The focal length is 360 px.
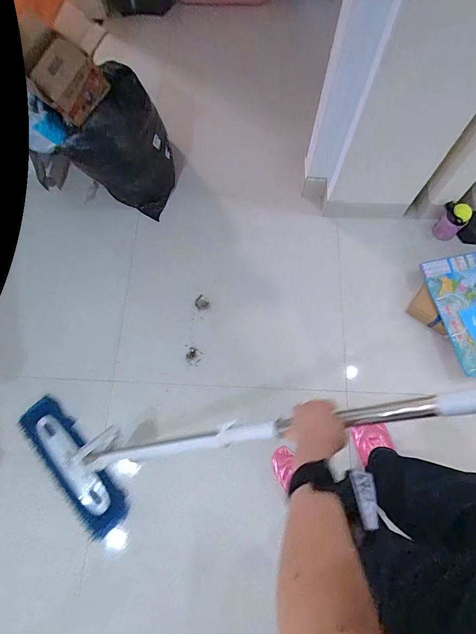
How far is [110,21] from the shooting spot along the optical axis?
1.61 m

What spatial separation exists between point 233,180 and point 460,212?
1.14m

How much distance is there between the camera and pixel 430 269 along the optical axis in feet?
4.17

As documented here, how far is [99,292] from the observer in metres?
1.23

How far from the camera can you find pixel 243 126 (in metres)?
1.80

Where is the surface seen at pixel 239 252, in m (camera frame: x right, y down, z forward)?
(0.005, -0.247, 1.368)

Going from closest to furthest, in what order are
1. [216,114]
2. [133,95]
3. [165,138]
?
1. [133,95]
2. [165,138]
3. [216,114]

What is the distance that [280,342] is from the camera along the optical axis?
1315mm

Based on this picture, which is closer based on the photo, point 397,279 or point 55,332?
point 55,332

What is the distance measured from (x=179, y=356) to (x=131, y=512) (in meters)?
0.51

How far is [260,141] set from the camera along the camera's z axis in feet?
5.98

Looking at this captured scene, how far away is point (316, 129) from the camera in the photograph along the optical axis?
1.18 m

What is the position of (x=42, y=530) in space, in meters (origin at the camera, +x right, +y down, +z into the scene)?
(-0.644, 0.704, 1.188)

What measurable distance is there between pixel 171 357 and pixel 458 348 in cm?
95.8

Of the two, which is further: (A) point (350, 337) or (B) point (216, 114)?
(B) point (216, 114)

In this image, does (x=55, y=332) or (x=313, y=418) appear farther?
(x=55, y=332)

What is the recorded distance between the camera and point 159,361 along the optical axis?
48.13 inches

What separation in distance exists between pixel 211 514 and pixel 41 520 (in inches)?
22.19

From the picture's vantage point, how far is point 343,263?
138.9cm

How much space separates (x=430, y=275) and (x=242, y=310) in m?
0.68

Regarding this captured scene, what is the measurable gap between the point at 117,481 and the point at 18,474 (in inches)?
14.11

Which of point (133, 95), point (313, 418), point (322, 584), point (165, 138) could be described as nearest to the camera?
point (322, 584)

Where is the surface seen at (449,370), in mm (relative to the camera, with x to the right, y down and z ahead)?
(724, 184, 1234)
